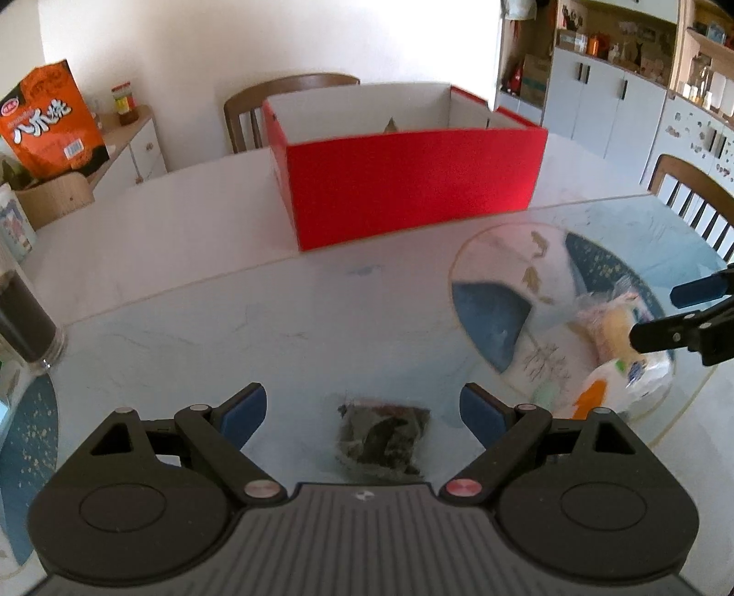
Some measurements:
### Which of the spot at 451,58 and the spot at 348,220 is the camera farther from?
spot at 451,58

### Work out how far the spot at 614,240 is from the camera's viewpoint. I need it in millimetres.
340

### How far back from the lens is the spot at 242,182? I need it in millimetres.
425

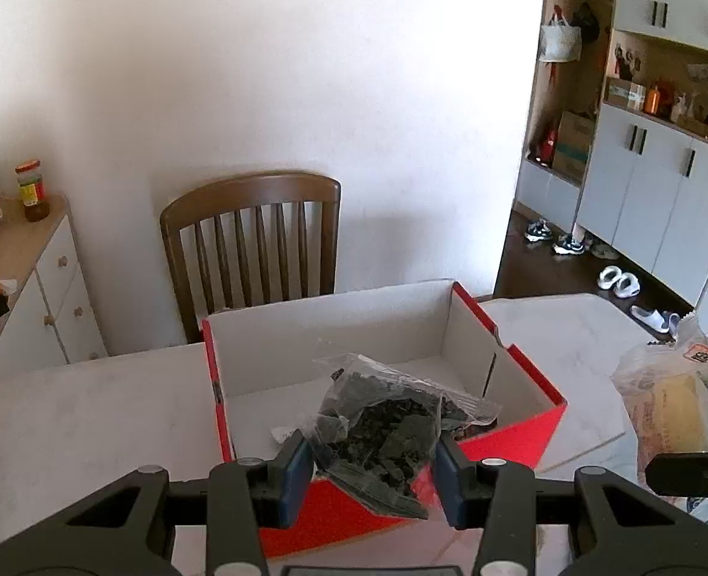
### Which of the spot at 69,130 and the spot at 203,302 is the camera farther from?
spot at 203,302

### Work out how far the spot at 699,134 is from the camera's viewpoint. I need it in millimetres.
1727

### How far back from the lens is the spot at 282,364? I need it in millimetres.
478

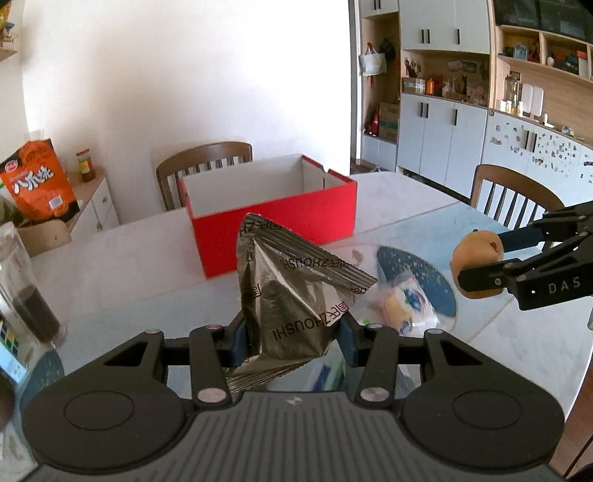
### Which of the spot at 233,52 and the spot at 435,54 is the camera farther from?
spot at 435,54

### Work out how far the spot at 306,376 is from the camera's viewpoint. I need it in millimetres.
277

### How far back from the lens is the spot at 286,39? I need it in millimetres.
1036

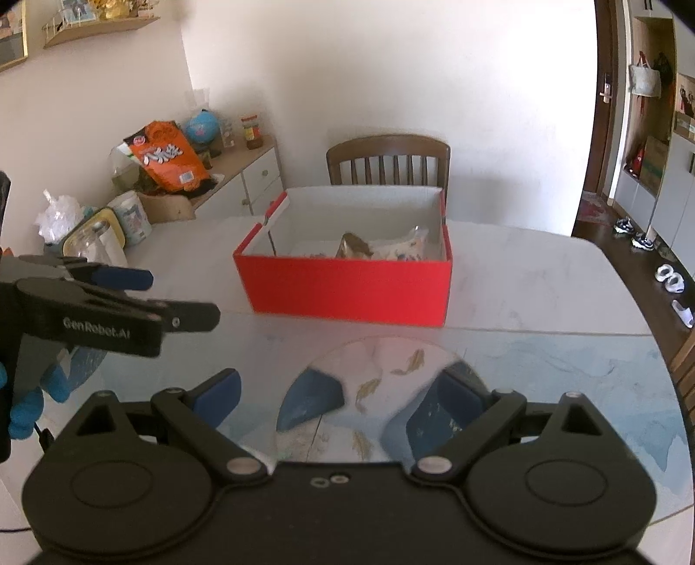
### Which of the spot at 396,146 and the spot at 466,217 is the camera farther from?
spot at 466,217

### Work out how far the spot at 558,352 is from the camera's viewpoint. I need it in millimetres.
354

### How far back from the lens is the spot at 301,240? I need it in millimetres.
611

